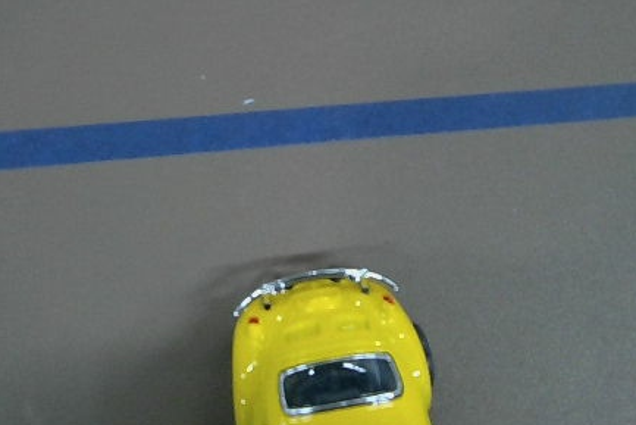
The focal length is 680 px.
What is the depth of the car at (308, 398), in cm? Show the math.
True span: about 4.3 cm
Opposite edges: (234, 406), (430, 386)
Span in pixels = sqrt((430 - 234)^2 + (406 - 386)^2) = 197 px
Distance from the camera = focal length * true span / span in pixels = 680 * 4.3 / 197 = 14.8 cm
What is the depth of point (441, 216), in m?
0.185
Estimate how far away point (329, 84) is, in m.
0.190
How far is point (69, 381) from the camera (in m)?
0.171
